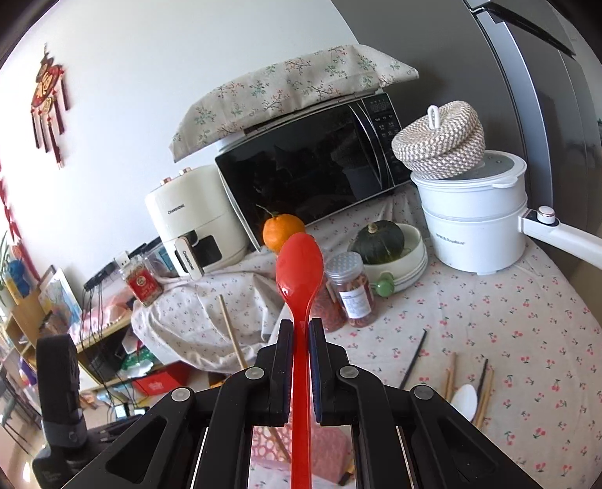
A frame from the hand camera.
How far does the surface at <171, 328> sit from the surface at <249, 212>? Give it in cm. About 41.7 cm, straight-line.
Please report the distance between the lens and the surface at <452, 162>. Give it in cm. About 28.8 cm.
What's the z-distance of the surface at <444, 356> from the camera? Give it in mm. I'd say 260 mm.
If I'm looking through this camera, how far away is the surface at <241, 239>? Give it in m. Somewhere near 0.677 m.
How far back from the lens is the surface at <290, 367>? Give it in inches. Looks like 3.1 in.
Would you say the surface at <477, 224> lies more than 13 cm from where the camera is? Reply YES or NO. YES
